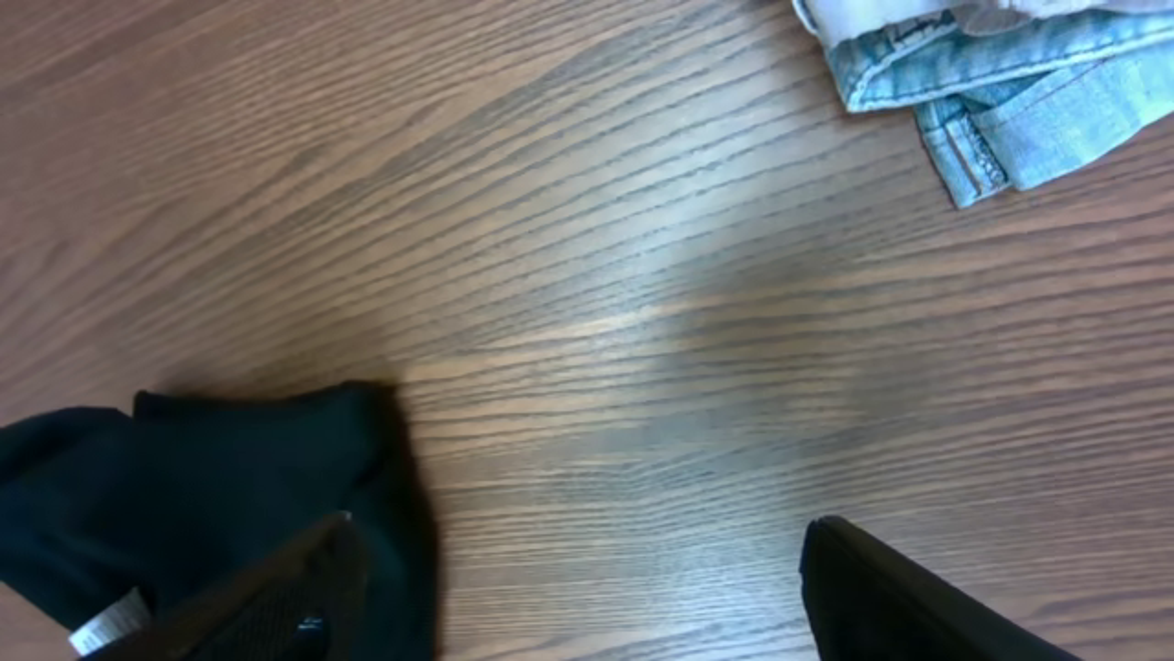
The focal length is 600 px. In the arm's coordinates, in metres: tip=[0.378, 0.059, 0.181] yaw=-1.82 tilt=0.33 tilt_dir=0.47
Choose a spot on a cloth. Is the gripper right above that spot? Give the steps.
Cloth: at (1030, 98)
Spot straight below the gripper: (673, 329)
Offset right in the picture ≈ 0.121 m
Offset up in the picture ≈ 0.092 m
Picture right, in the arm's axes = (cos(yaw), sin(yaw)) = (cos(-1.82), sin(-1.82)) = (-0.247, -0.969)
Picture up, in the arm's axes = (-sin(yaw), cos(yaw)) = (0.969, -0.247)
Move = offset right × picture right + offset up × picture up = 0.121 × (-0.247, -0.969) + 0.092 × (0.969, -0.247) = (0.059, -0.140) m
Goal = tip + move = (0.378, 0.059) + (0.059, -0.140) = (0.437, -0.081) m
Distance to move = √(0.059² + (-0.140)²) = 0.152 m
Lined up (within 0.02 m)? 0.152 ≥ 0.02, so no
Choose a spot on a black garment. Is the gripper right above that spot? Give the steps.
Black garment: at (153, 498)
Spot straight below the gripper: (673, 329)
Offset right in the picture ≈ -0.267 m
Offset up in the picture ≈ -0.096 m
Picture right, in the arm's axes = (cos(yaw), sin(yaw)) = (cos(-1.82), sin(-1.82)) = (-0.247, -0.969)
Picture up, in the arm's axes = (-sin(yaw), cos(yaw)) = (0.969, -0.247)
Move = offset right × picture right + offset up × picture up = -0.267 × (-0.247, -0.969) + (-0.096) × (0.969, -0.247) = (-0.027, 0.282) m
Goal = tip + move = (0.378, 0.059) + (-0.027, 0.282) = (0.351, 0.341) m
Distance to move = √((-0.027)² + 0.282²) = 0.283 m
Lined up (within 0.02 m)? 0.283 ≥ 0.02, so no
